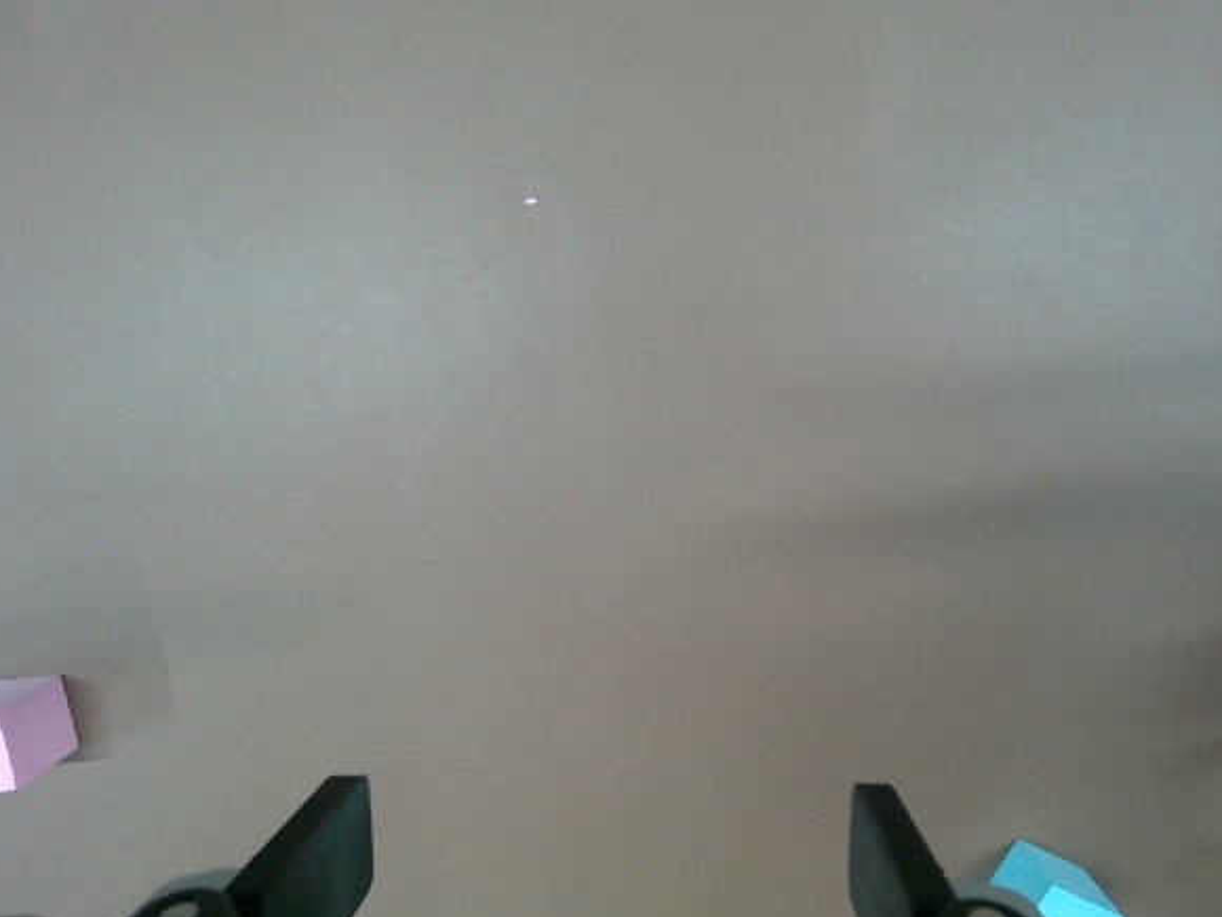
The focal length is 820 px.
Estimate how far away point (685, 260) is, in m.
0.54
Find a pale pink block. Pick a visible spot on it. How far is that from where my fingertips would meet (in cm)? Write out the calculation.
Where the fingertips would meet: at (612, 824), depth: about 16.4 cm
Pale pink block: at (28, 717), depth: about 56.8 cm
Ahead = object depth - fingertip depth = 56.8 - 16.4 = 40.4 cm
Right of the fingertips: about -43.6 cm
Down from the fingertips: about 8.0 cm
Straight-line distance = sqrt(ahead^2 + right^2 + down^2) = sqrt(40.4^2 + (-43.6)^2 + 8.0^2) = 60.0 cm
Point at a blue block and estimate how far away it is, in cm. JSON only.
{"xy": [1062, 890], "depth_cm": 58.1}
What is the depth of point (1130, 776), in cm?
62.6
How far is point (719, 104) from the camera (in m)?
0.52
